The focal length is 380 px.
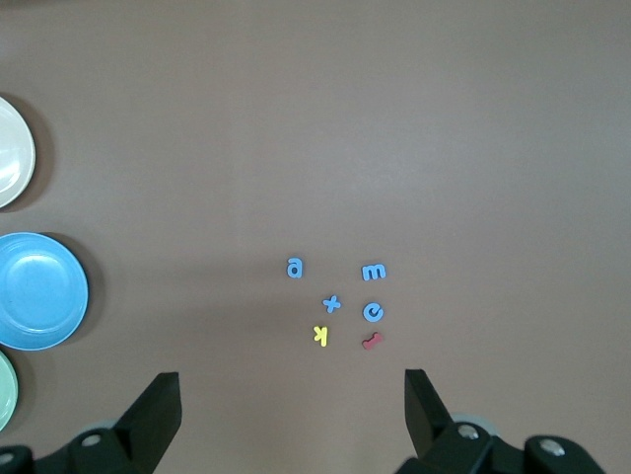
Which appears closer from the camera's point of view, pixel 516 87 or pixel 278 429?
pixel 516 87

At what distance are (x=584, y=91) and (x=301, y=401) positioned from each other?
2.282 ft

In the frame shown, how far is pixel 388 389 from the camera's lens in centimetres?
65.7

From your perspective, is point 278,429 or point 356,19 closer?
point 356,19

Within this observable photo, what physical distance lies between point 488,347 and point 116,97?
2.459 ft

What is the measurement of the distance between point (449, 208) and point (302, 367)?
1.200 feet

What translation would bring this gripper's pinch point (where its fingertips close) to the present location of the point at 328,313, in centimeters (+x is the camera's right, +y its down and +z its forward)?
(3.0, 6.7, 48.4)

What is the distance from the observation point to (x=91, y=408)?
0.668 meters

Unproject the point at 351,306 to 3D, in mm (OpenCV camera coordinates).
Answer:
(57, 115, 646)

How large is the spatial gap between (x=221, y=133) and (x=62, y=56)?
0.943 feet

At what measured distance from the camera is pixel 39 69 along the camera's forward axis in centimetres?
61.9

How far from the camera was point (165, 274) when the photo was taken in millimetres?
645

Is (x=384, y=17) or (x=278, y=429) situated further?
(x=278, y=429)

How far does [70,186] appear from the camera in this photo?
0.635m

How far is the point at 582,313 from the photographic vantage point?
0.640 meters

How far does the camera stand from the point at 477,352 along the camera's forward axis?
649mm

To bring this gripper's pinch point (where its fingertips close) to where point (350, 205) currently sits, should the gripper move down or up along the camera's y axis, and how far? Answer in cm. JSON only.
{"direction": "up", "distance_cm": 11.4}

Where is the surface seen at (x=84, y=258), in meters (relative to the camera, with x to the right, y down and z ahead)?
(-0.397, 0.033, 0.645)

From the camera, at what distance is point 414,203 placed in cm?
62.9

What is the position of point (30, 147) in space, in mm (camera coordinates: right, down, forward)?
(-471, -149, 618)

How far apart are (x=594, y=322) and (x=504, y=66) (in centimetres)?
45.2

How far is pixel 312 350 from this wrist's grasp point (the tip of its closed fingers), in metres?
0.507

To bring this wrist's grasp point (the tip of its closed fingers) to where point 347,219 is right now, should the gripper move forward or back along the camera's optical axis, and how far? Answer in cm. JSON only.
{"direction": "forward", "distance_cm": 47.0}

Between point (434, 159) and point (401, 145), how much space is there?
2.28 inches

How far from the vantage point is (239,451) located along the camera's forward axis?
67.1 centimetres
